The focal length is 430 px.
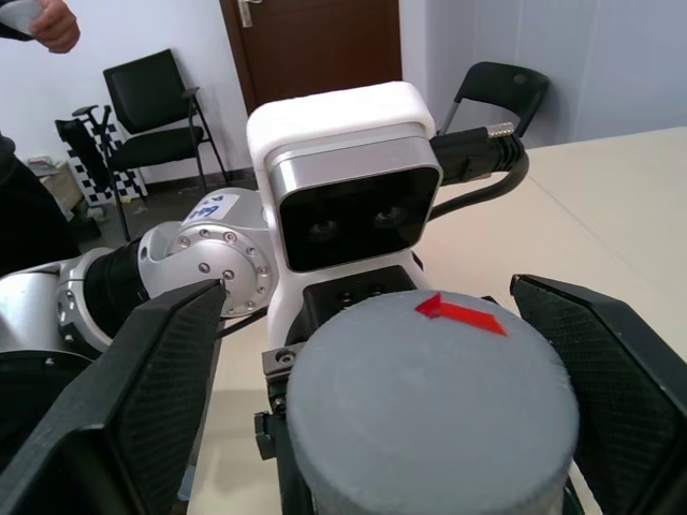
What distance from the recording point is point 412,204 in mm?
109

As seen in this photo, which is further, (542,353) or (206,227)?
(206,227)

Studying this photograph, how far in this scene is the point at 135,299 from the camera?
0.698 ft

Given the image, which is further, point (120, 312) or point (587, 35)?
point (587, 35)

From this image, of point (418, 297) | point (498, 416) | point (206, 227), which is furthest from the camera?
point (206, 227)

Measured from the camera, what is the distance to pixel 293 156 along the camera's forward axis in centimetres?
9.6

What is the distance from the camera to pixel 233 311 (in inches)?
8.26

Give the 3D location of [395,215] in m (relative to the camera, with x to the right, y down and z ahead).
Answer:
(0.016, -0.011, 0.112)

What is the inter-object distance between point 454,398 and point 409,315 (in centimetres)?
1.8

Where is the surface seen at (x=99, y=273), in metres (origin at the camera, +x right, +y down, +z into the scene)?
(-0.123, 0.008, 0.218)

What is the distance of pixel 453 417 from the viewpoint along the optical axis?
62 mm

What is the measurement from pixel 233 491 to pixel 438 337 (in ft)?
0.82

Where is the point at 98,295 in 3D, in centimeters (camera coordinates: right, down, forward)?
(-12.3, 2.0, 21.7)

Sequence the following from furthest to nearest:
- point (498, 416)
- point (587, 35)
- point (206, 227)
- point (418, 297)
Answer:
point (587, 35) > point (206, 227) > point (418, 297) > point (498, 416)

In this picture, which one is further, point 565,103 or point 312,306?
point 565,103

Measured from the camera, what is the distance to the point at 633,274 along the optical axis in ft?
1.21

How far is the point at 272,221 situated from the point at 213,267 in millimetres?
89

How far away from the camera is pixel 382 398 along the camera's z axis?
64 mm

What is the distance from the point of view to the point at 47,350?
22.0 centimetres

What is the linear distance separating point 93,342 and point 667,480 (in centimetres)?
23.9

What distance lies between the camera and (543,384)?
6.6 cm

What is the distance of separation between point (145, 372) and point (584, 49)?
107.6cm

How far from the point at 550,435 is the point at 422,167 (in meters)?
0.06
